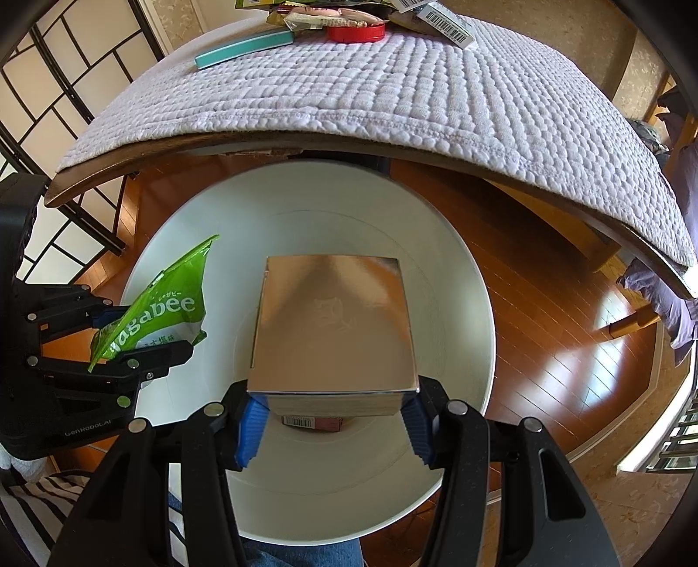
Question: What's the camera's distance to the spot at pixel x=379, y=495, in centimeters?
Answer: 13.2

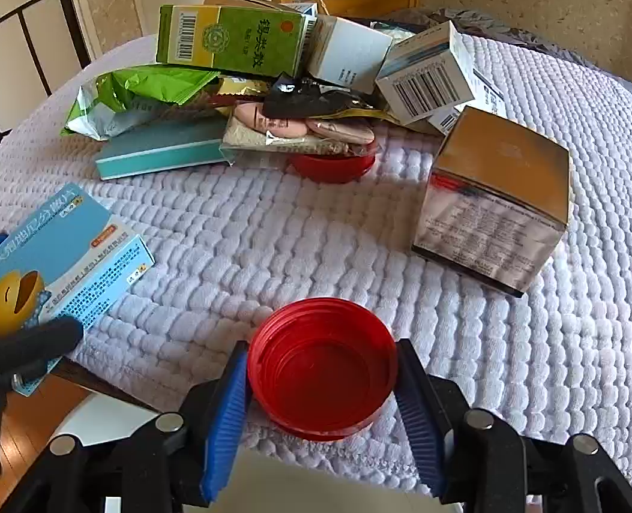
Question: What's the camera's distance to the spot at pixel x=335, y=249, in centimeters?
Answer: 16.0

